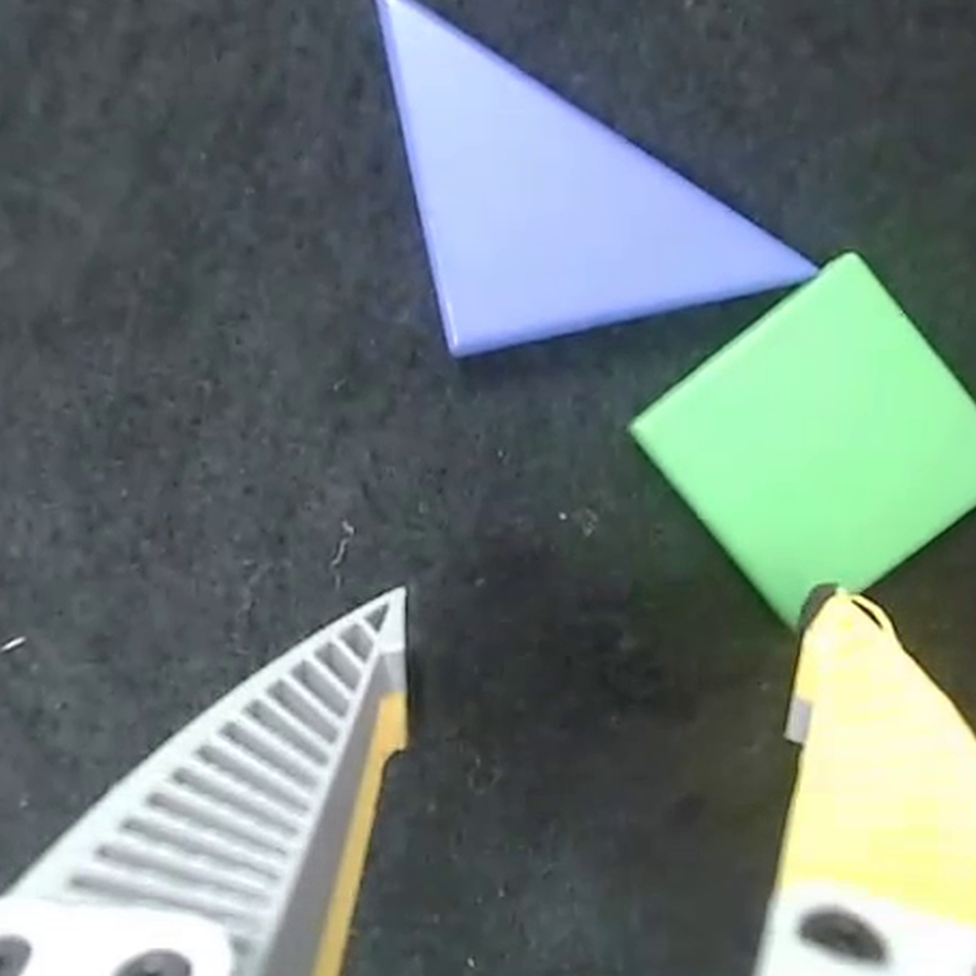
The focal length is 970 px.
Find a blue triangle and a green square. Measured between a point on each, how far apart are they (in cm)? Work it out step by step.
Blue triangle: pixel (560, 232), depth ≈ 13.0 cm
Green square: pixel (822, 442), depth ≈ 12.9 cm
Offset in the image plane ≈ 4.4 cm
Depth offset = 13.0 − 12.9 = 0.1 cm
Straight-line distance = √(offset in the image plane² + depth offset²) = √(4.4² + 0.1²) = 4.4 cm
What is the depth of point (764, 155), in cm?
12.9
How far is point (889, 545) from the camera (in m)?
0.13
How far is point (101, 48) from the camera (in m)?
0.13
